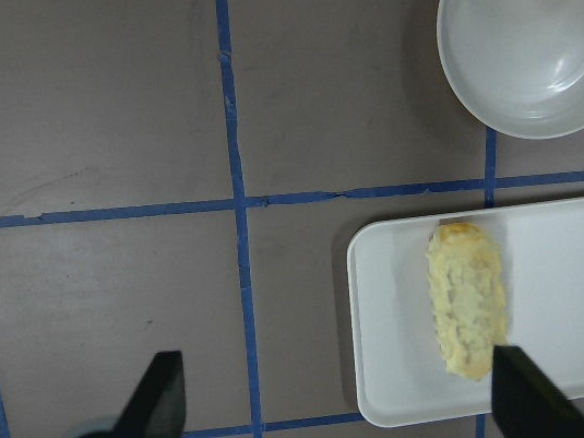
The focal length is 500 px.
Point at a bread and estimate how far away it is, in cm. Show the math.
Pixel: (467, 295)
Endpoints: (458, 222), (478, 379)
Span in pixels = √((478 - 458)² + (379 - 222)²) = 158 px
True span ≈ 15.4 cm
Distance from the camera = focal length · true span / span in pixels = 500 · 15.4 / 158 = 48.7 cm
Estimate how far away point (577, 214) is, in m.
0.497
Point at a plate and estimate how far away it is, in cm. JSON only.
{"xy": [572, 252], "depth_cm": 50.6}
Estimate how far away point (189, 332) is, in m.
0.485
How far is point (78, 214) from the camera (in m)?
0.450
